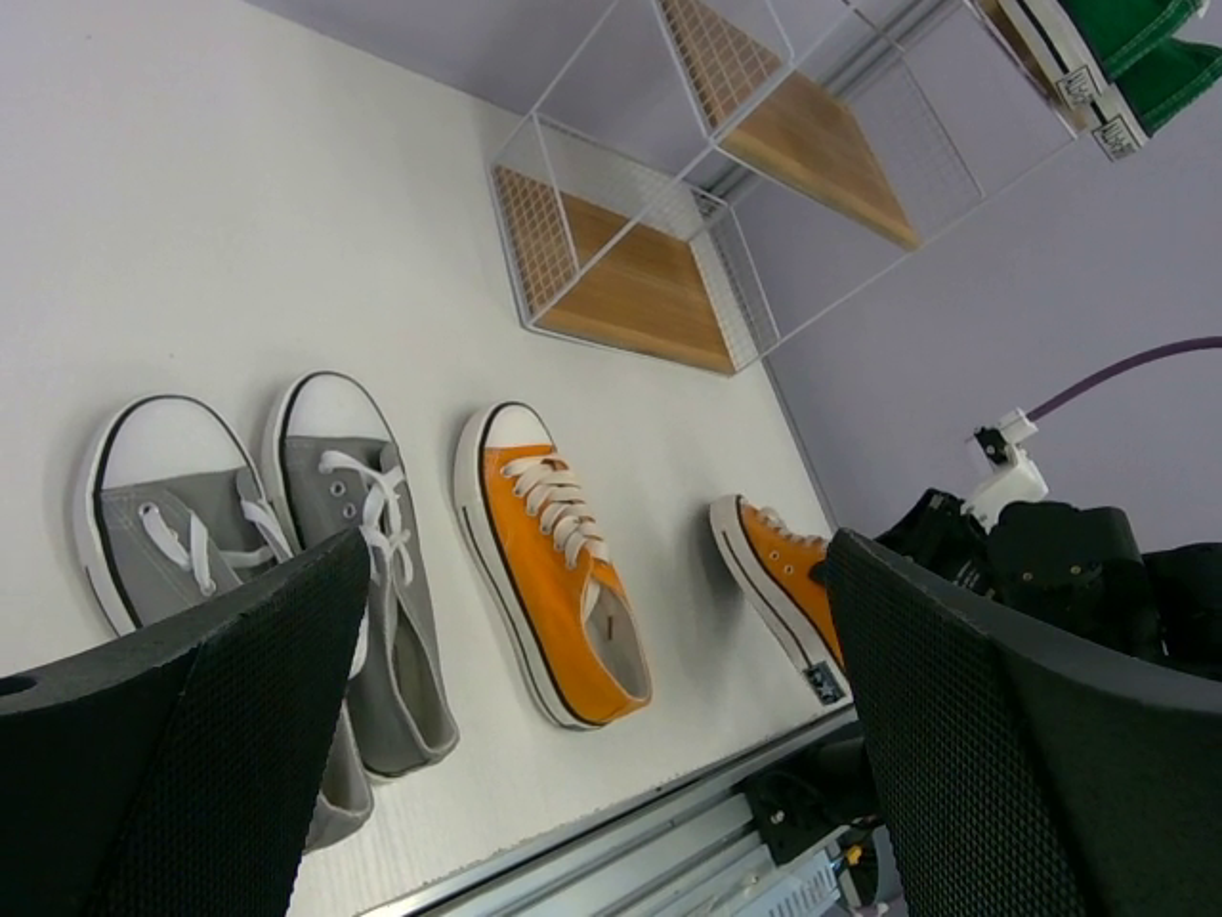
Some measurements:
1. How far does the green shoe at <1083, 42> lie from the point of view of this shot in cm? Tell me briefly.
The depth is 44.2 centimeters.
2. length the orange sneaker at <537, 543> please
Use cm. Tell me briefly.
It measures roughly 23.4 centimeters.
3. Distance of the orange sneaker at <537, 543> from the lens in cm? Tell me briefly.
51.9 centimeters or so.
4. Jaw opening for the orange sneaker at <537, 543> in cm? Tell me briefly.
About 8.7 centimeters.
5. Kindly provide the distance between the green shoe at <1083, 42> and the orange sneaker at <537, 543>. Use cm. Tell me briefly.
It comes to 45.9 centimeters.
